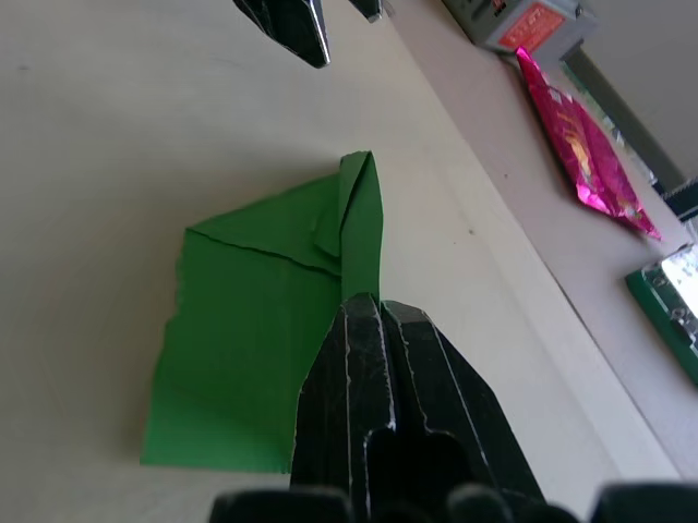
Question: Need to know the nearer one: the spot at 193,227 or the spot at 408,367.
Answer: The spot at 408,367

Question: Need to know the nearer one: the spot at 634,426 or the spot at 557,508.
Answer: The spot at 557,508

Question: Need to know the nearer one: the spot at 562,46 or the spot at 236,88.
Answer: The spot at 236,88

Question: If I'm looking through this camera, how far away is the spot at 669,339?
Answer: 0.304 m

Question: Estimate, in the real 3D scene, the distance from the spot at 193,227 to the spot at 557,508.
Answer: 0.130 m

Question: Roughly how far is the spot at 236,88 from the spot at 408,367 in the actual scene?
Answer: 0.168 m

